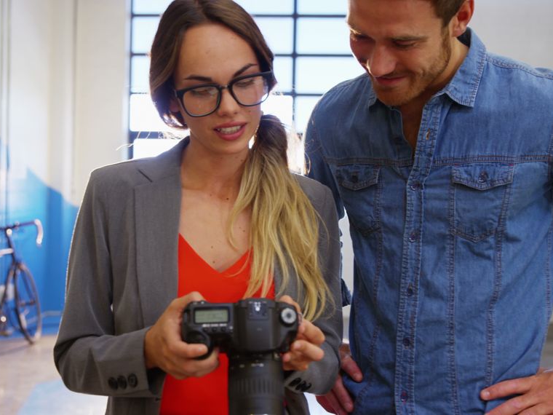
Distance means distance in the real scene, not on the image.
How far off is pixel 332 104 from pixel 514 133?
0.40 metres

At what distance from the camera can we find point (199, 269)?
53.1 inches

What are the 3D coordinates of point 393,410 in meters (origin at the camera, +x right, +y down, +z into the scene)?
(0.23, 0.40, 1.39)

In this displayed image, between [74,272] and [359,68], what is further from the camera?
[359,68]

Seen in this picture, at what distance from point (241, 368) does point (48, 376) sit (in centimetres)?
429

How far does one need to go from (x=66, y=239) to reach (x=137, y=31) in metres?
2.51

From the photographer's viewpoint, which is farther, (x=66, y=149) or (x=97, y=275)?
(x=66, y=149)

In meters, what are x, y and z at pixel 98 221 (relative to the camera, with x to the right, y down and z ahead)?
(-0.33, 0.03, 1.34)

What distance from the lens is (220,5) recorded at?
1352mm

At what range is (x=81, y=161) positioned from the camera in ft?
25.2

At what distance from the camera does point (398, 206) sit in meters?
1.40

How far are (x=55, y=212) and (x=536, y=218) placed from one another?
259 inches

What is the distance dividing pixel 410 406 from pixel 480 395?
5.2 inches

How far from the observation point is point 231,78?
132 centimetres

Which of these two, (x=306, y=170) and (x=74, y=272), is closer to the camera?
(x=74, y=272)

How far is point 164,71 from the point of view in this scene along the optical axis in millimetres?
1364

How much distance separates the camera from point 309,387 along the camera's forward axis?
1308 mm

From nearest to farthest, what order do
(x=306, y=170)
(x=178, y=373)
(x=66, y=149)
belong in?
1. (x=178, y=373)
2. (x=306, y=170)
3. (x=66, y=149)

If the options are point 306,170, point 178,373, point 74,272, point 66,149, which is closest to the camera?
point 178,373

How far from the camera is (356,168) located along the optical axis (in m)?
1.48

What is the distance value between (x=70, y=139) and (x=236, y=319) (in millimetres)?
6824

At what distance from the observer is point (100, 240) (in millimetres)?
1328

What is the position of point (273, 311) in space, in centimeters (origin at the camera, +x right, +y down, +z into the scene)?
(0, 16, 108)
